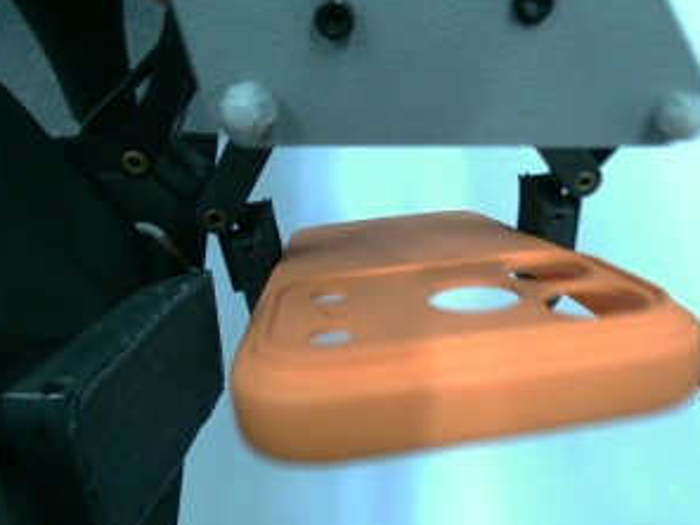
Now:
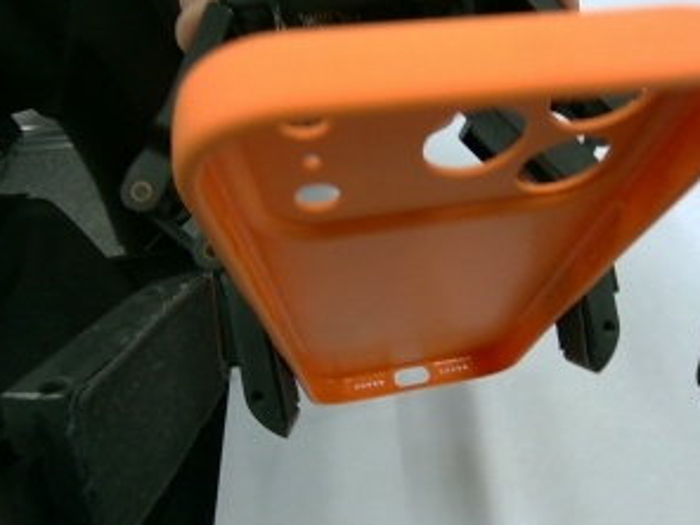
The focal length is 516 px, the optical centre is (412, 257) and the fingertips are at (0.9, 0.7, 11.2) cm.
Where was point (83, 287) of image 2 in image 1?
[44, 193]
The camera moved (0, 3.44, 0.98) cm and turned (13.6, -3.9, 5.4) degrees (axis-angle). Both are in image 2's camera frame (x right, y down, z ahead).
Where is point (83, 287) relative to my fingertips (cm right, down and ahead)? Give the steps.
Same point in image 1: (44, 193)
Lens distortion: small
With the camera's turn undone = (44, 193) rotated by (-13.6, 3.9, -5.4) degrees = (94, 348)
Disparity in y = 348 - 287 = 61 px
Pixels from centre = 348 - 257 = 91 px
Depth = (focal length * move down - pixels from centre * move ahead) / disparity = (516 * 3.44 - 91 * 0.98) / 61 = (1775.04 - 89.18) / 61 = 1685.86 / 61 = 27.6 cm
Right of the camera = (x - centre x) * depth / focal length = (83 - 412) * 27.6 / 516 = -17.6 cm
Down from the camera = (y - centre y) * depth / focal length = (287 - 257) * 27.6 / 516 = 1.6 cm
Offset = (right, down, depth) - fingertips = (-17.6, 1.6, 27.6) - (0.9, 0.7, 11.2) = (-18.5, 0.9, 16.4) cm
Would closing now pinch that exact spot? no
